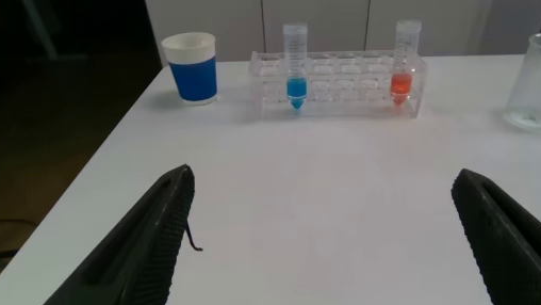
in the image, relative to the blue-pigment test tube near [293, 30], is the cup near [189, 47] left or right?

left

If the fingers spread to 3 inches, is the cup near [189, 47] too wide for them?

no

